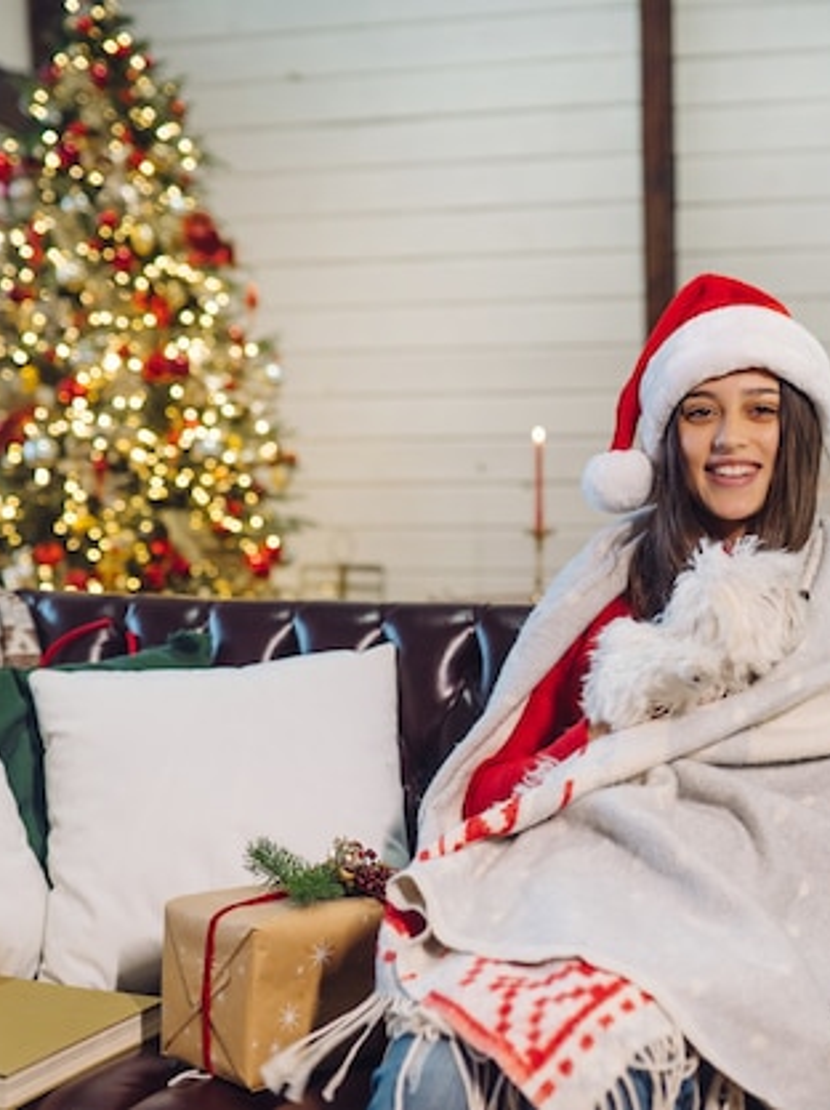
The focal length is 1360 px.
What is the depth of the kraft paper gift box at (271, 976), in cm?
144.7
